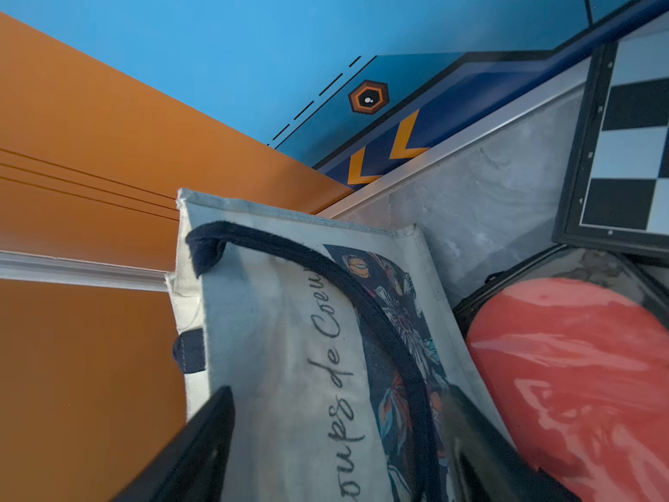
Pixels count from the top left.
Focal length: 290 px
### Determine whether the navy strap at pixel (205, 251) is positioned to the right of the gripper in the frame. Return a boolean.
false

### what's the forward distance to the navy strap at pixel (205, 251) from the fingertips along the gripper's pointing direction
6.3cm

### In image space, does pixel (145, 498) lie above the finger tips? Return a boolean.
false

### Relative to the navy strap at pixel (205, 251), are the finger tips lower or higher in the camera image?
lower

